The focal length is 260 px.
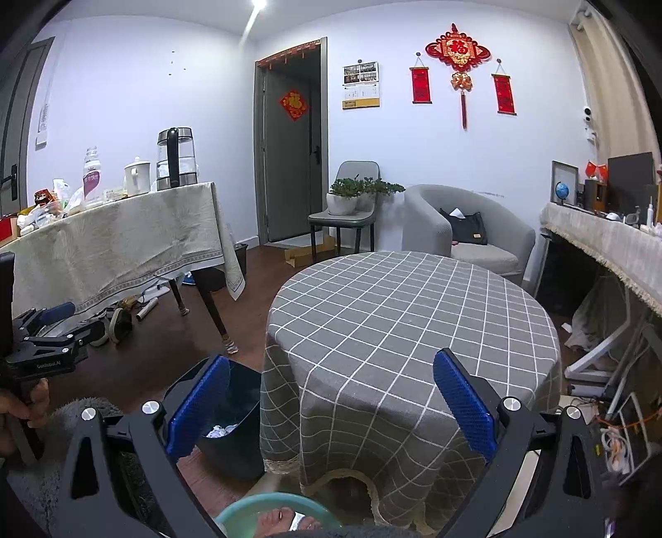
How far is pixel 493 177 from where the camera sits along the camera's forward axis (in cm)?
138.9

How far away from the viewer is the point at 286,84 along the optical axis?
7.255 feet

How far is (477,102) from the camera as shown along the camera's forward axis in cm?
122.7

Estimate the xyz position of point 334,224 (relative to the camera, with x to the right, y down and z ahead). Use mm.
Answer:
(26, -354, 1615)

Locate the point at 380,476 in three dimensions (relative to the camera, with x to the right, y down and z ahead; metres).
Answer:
(0.070, 0.277, 0.272)

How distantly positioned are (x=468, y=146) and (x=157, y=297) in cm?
240.5

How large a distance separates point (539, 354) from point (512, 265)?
44.78 inches

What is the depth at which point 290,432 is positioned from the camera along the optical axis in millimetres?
374

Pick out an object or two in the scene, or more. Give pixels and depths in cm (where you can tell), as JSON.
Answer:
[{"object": "round counter", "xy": [413, 314], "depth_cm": 35.8}, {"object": "teal basin", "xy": [240, 507]}]

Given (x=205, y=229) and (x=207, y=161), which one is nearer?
(x=205, y=229)

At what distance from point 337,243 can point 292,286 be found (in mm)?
1685

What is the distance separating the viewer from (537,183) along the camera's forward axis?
1.22 m

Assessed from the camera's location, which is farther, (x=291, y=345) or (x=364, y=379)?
(x=291, y=345)

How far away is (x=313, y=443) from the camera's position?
0.841 feet

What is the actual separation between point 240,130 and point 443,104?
186.6 centimetres

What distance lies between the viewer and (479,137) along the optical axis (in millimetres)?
1331

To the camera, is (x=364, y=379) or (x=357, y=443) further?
(x=357, y=443)

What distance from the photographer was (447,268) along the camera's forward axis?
529mm
